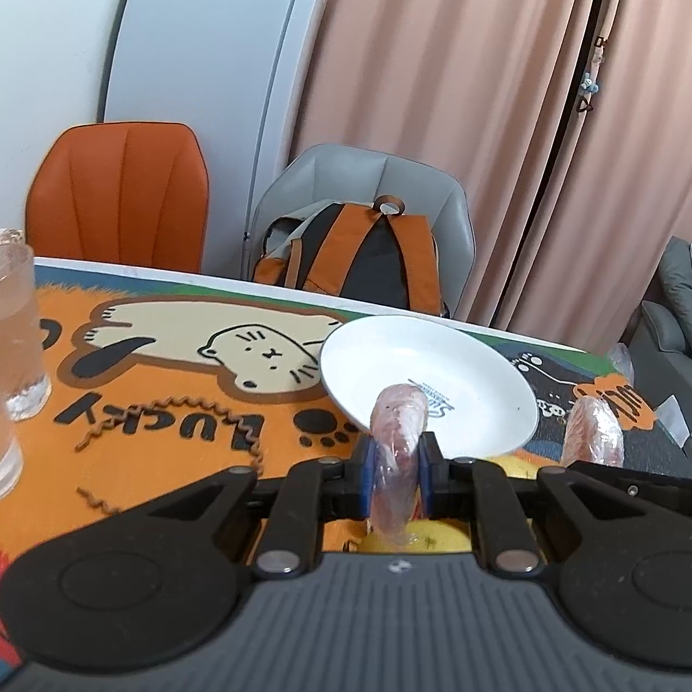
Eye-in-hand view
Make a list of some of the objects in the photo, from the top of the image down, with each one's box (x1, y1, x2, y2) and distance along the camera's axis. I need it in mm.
orange chair: [25, 122, 208, 273]; 799 mm
gray chair: [245, 144, 475, 316]; 844 mm
orange and black backpack: [253, 196, 447, 316]; 772 mm
gray cushion: [641, 301, 686, 353]; 1768 mm
white plate: [320, 316, 539, 459]; 405 mm

